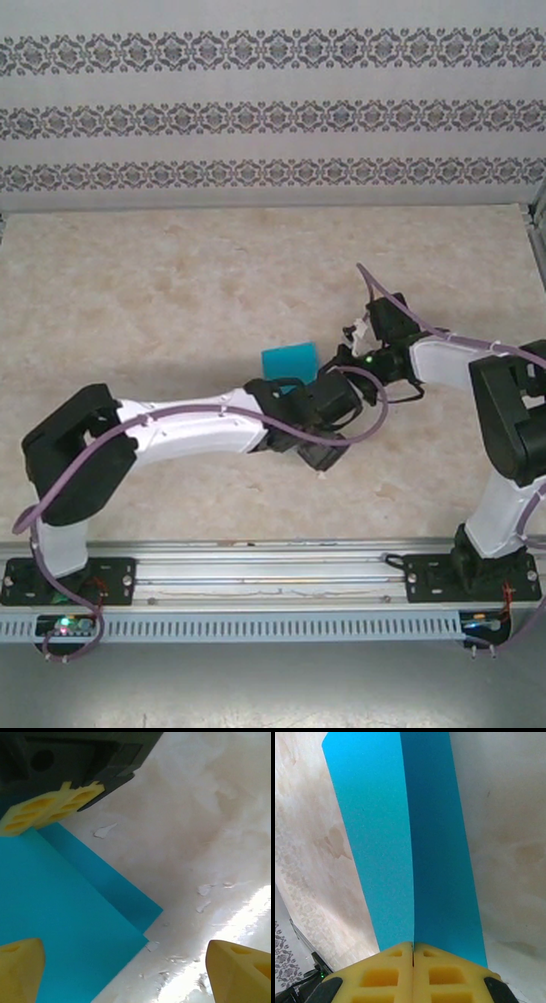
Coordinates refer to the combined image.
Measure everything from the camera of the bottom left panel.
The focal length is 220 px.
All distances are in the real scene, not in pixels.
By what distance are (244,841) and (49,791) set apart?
11.9 centimetres

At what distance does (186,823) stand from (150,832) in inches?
0.89

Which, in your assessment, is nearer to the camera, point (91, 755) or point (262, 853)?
point (91, 755)

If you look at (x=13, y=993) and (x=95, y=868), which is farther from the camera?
(x=95, y=868)

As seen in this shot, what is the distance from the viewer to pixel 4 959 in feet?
0.229

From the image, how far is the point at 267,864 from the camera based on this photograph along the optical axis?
0.138 m

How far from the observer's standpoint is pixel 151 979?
138mm

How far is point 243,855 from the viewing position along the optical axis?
0.453ft

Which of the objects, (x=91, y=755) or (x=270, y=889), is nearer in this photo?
(x=91, y=755)

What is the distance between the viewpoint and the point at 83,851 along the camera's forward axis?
0.463ft

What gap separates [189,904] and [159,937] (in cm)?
2.8

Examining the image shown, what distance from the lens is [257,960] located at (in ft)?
0.244

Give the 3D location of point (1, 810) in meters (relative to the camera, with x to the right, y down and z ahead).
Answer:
(-0.037, -0.016, 0.059)

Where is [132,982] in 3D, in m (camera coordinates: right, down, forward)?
(-0.002, 0.073, 0.139)

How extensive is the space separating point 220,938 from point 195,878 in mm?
40

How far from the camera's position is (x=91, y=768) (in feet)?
0.209

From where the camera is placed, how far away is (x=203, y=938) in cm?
13.8
